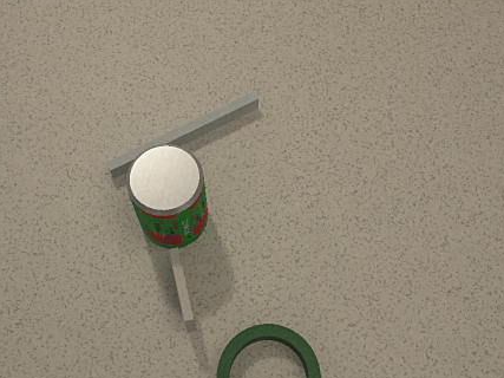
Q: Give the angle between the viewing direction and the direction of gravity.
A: About 22°
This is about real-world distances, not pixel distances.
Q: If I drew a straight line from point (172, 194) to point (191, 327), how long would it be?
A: About 139mm
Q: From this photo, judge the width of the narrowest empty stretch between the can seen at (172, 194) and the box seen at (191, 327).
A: About 15mm
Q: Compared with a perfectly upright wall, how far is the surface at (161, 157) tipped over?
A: About 90°
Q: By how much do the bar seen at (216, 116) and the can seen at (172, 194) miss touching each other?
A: About 37mm
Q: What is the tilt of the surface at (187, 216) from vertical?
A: About 0°
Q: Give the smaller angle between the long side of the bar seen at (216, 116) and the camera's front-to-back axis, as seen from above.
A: About 58°
